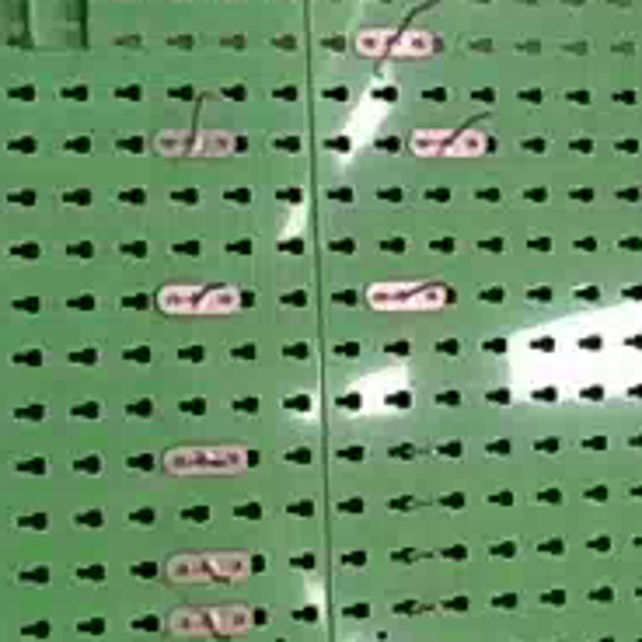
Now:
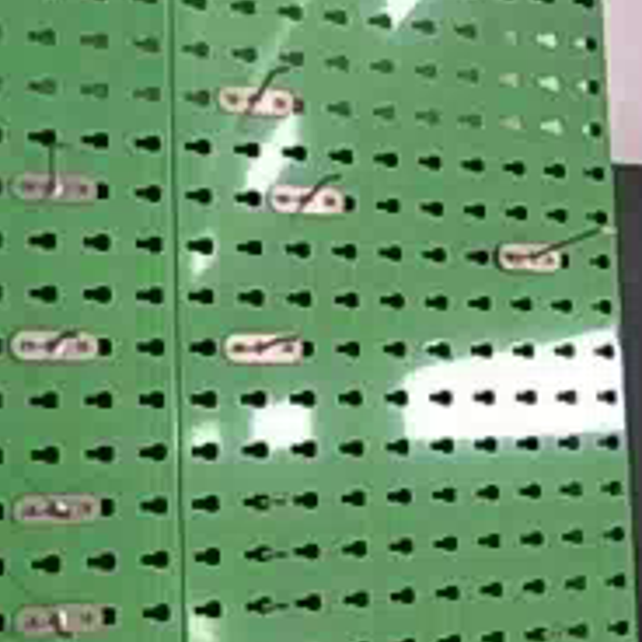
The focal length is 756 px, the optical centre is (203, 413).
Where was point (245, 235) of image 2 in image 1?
[385, 182]
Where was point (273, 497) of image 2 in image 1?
[417, 446]
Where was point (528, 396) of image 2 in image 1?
out of view
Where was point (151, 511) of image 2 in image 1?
[296, 461]
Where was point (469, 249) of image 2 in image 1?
[619, 186]
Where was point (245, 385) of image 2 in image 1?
[388, 334]
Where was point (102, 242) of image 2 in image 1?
[243, 195]
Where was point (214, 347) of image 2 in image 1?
[356, 296]
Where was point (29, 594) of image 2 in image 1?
[180, 542]
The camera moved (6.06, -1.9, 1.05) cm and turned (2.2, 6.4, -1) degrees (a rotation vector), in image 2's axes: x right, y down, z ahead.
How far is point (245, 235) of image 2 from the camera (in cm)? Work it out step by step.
In image 1: (385, 182)
Lens distortion: small
With the camera's turn undone = (385, 182) rotated by (-2.2, -6.4, 1) degrees = (300, 220)
Shift in x = 300 - 245 = 55 px
Pixels from centre = 300 - 203 = 97 px
Depth = (focal length * move right - pixels from centre * move ahead) / shift = (756 * 6.06 - 97 * 1.05) / 55 = (4581.36 - 101.85) / 55 = 4479.51 / 55 = 81.4 cm
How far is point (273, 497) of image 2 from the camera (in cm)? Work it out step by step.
In image 1: (417, 446)
Lens distortion: small
With the camera's turn undone = (417, 446) rotated by (-2.2, -6.4, 1) degrees = (328, 477)
Shift in x = 328 - 273 = 55 px
Pixels from centre = 328 - 203 = 125 px
Depth = (focal length * move right - pixels from centre * move ahead) / shift = (756 * 6.06 - 125 * 1.05) / 55 = (4581.36 - 131.25) / 55 = 4450.11 / 55 = 80.9 cm
